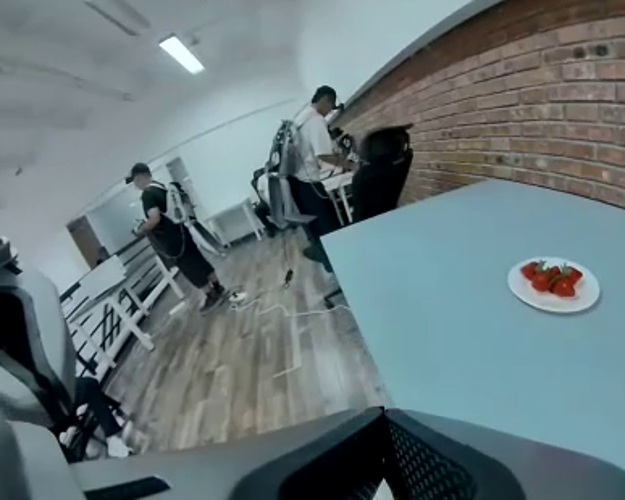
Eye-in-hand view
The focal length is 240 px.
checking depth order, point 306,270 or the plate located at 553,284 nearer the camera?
That would be the plate located at 553,284.
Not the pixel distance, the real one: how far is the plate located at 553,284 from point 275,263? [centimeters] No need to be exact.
They're about 296 centimeters apart.
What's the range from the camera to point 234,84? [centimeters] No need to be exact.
The depth is 397 centimeters.
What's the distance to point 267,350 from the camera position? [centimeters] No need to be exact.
Somewhere near 163 centimeters.
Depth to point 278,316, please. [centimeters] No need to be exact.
195 centimeters.
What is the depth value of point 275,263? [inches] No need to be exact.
121 inches or so.
